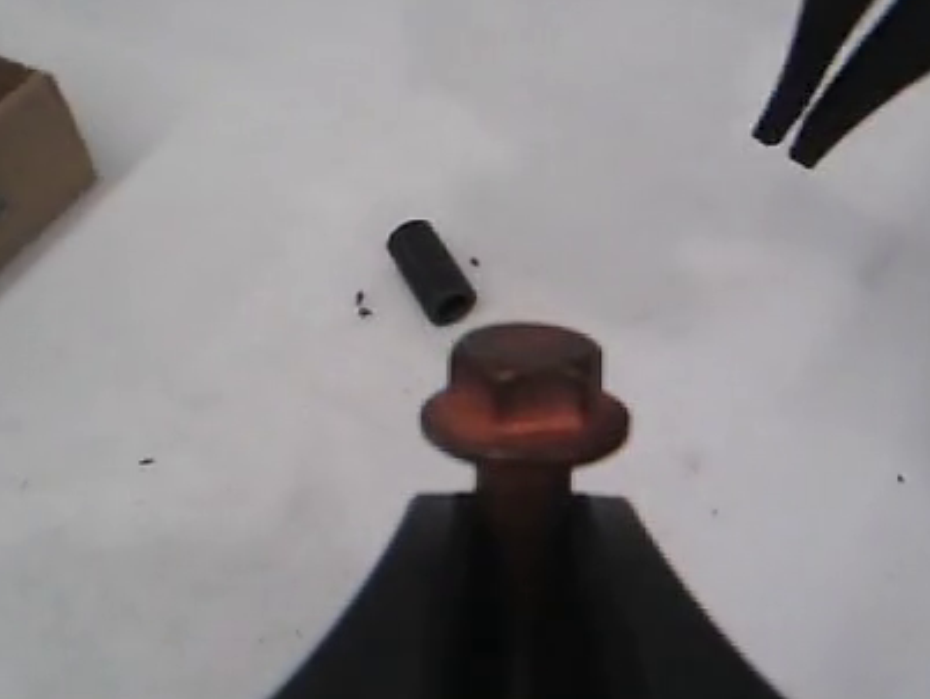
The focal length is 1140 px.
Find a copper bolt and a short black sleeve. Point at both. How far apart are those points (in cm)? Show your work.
Copper bolt: at (523, 403), depth ≈ 10.1 cm
Short black sleeve: at (429, 274), depth ≈ 35.8 cm
Difference across the image ≈ 2.9 cm
Depth difference = 35.8 - 10.1 = 25.7 cm
Total distance = √(difference across the image² + depth difference²) = √(2.9² + 25.7²) = 25.9 cm
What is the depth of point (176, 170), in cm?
41.1
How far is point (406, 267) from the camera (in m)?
0.37
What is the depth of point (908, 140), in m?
0.42
